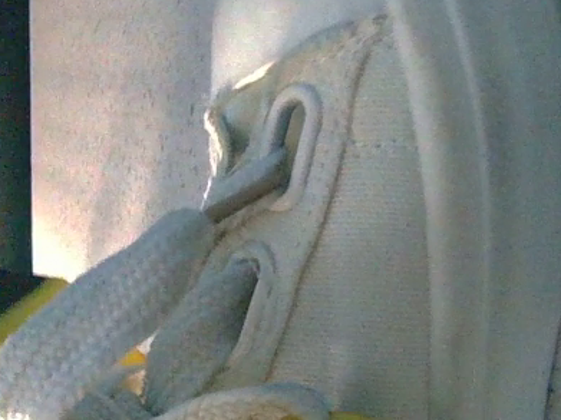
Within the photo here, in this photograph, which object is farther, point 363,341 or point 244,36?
point 244,36

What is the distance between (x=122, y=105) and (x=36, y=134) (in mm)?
266

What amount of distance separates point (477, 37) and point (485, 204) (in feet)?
0.095

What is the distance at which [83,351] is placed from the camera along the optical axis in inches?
3.60

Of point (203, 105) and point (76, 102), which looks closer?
point (203, 105)

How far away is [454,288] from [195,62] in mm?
203

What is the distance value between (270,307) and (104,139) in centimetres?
31.9

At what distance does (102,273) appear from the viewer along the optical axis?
0.097 meters

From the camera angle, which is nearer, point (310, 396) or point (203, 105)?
point (310, 396)

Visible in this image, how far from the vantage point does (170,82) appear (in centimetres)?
29.2

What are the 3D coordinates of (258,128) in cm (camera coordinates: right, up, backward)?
(-0.4, 1.6, -11.1)

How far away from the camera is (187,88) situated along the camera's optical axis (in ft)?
0.903

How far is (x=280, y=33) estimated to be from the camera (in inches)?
4.44

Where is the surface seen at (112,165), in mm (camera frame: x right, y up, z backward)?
(-109, 29, -377)

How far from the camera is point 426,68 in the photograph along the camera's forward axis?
9.5 centimetres

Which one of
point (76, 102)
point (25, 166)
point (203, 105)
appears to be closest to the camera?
point (203, 105)

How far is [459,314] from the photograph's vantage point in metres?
0.094

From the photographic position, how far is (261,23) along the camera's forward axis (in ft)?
0.386

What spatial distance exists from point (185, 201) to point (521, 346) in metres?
0.202

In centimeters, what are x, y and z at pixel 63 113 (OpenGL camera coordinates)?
(-18.0, 8.0, -48.4)

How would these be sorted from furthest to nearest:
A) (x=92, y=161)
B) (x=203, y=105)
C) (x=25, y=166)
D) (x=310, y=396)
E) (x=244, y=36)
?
1. (x=25, y=166)
2. (x=92, y=161)
3. (x=203, y=105)
4. (x=244, y=36)
5. (x=310, y=396)

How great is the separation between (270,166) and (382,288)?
31 millimetres

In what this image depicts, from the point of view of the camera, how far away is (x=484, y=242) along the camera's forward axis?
9.5 cm
